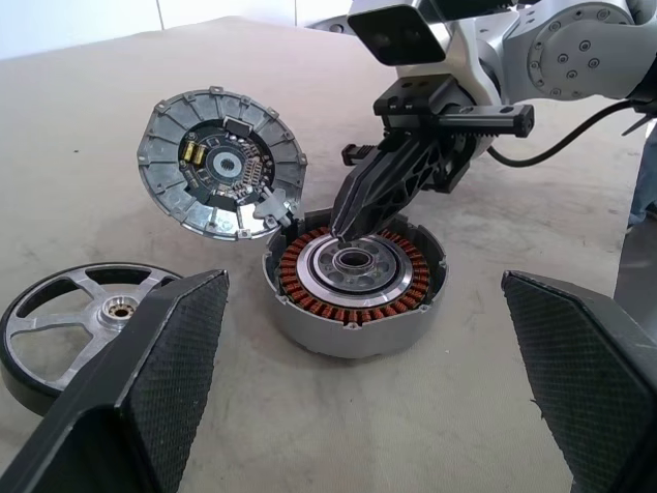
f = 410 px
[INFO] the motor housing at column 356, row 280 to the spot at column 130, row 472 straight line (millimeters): 142
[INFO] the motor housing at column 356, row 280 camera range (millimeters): 195
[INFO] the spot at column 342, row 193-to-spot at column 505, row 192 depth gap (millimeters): 110
